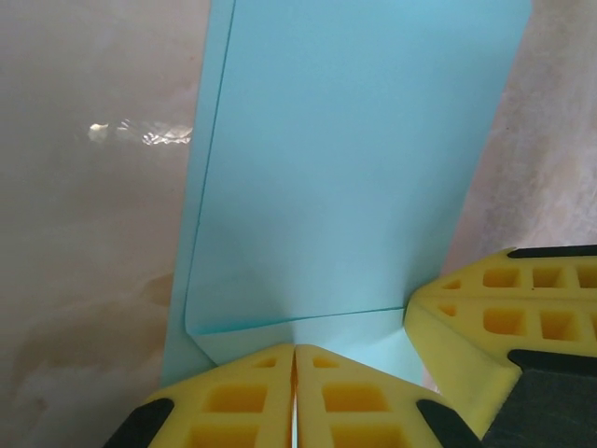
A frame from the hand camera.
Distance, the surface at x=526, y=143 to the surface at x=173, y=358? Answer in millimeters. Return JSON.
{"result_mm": 157}
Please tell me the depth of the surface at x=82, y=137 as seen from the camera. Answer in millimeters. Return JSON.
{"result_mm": 53}
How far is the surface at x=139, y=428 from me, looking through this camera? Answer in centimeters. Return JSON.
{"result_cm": 5.5}
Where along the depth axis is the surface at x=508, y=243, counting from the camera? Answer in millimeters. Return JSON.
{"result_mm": 168}
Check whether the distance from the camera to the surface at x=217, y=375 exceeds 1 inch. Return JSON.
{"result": true}
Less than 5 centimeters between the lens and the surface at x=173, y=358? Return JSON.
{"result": false}
